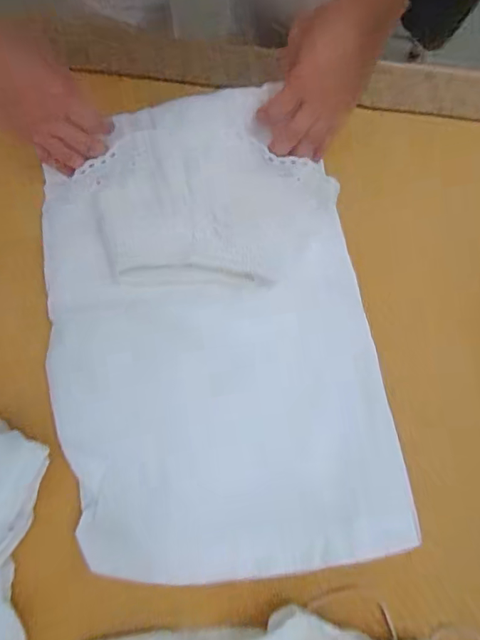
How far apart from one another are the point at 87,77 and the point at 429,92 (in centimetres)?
36.8

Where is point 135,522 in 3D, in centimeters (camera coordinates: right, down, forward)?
(-8.3, 16.0, 36.7)

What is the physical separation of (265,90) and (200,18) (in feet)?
0.590

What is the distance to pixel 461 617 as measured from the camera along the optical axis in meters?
0.392

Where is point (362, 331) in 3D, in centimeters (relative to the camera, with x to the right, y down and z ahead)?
(10.9, 1.0, 41.7)

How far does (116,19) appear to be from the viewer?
50.6 centimetres

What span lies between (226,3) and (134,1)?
0.362 ft

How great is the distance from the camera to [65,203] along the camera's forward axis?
430mm

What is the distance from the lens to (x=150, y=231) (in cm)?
41.7

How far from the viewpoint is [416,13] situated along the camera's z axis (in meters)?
0.315

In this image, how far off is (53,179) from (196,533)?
1.129ft

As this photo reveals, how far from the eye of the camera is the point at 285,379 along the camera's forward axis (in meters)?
0.409

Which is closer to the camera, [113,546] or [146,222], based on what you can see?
[113,546]

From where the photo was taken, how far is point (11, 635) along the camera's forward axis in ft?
1.179

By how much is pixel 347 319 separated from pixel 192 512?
0.212 meters

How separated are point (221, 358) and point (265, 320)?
0.053 meters

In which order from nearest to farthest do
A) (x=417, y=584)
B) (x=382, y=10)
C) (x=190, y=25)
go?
(x=382, y=10) → (x=417, y=584) → (x=190, y=25)

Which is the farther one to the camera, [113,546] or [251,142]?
[251,142]

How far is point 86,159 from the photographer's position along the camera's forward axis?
0.418m

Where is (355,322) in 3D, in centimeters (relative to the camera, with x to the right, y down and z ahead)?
(10.4, 0.1, 41.9)

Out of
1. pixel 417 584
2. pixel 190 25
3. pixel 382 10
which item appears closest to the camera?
pixel 382 10

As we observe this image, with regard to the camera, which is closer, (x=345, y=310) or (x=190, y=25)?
(x=345, y=310)

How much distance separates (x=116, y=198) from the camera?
421 mm
